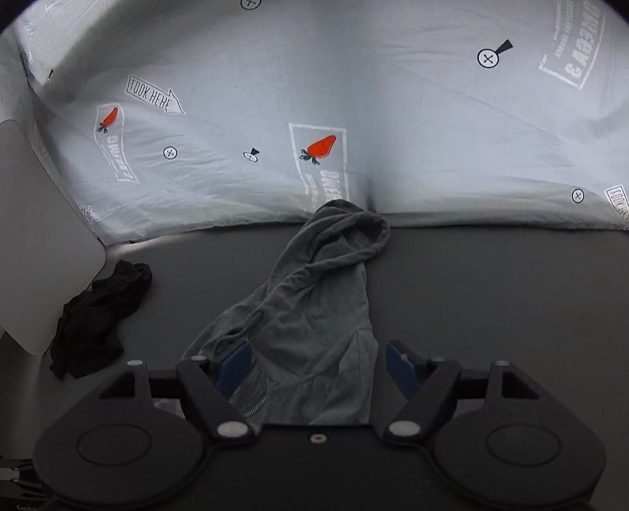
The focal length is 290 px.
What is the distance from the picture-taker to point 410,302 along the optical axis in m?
0.362

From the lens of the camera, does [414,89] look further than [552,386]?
Yes

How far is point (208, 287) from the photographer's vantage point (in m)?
0.476

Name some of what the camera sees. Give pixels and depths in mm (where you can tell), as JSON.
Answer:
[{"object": "pale panel", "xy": [35, 252]}, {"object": "white carrot-print curtain", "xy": [315, 118], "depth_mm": 351}]

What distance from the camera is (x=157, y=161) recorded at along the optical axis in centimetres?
47.0

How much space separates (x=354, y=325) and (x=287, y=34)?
14.75 inches

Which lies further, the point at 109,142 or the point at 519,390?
the point at 109,142

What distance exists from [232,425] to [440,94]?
0.361m

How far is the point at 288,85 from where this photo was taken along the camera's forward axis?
1.052 ft

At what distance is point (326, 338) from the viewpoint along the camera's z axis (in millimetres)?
344

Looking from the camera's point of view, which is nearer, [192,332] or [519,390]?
[519,390]

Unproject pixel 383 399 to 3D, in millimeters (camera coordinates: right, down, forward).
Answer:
(65, 130, 273)

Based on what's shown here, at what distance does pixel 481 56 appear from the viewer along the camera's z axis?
0.704 ft

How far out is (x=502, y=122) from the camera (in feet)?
0.907

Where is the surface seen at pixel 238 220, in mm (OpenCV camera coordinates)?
(-161, -101, 545)

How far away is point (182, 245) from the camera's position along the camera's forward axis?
23.52 inches

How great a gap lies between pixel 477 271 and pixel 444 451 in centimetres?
37.6

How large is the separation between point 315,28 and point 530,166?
34.4cm
